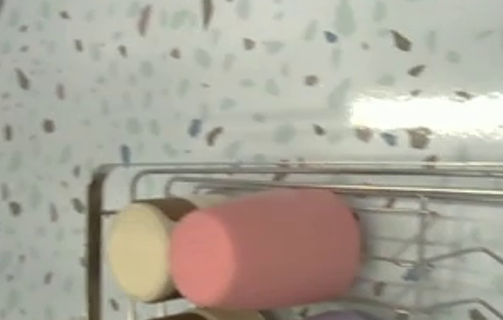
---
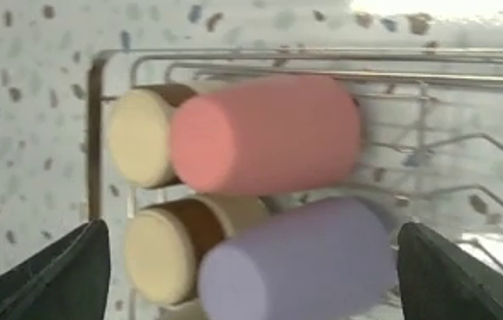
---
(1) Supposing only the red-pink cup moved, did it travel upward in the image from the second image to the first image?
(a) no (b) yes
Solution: a
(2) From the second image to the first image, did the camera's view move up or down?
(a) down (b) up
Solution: b
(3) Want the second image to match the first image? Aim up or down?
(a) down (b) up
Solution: b
